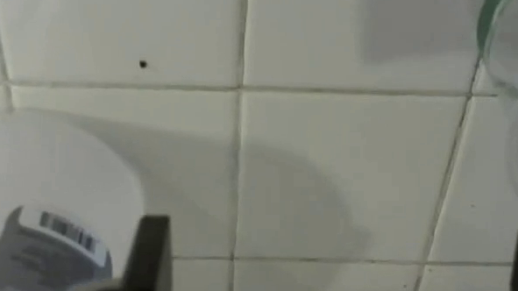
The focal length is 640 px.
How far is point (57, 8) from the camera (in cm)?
28.8
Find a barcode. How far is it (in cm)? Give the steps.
Pixel: (53, 223)
Opposite edges: (40, 216), (95, 245)
Size in the image = sqrt((95 - 40)**2 + (245 - 216)**2) = 62 px
True size ~ 2.5 cm
Depth = focal length * true size / size in the image = 640 * 2.5 / 62 = 25.8 cm
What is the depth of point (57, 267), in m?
0.240
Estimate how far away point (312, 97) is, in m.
0.313
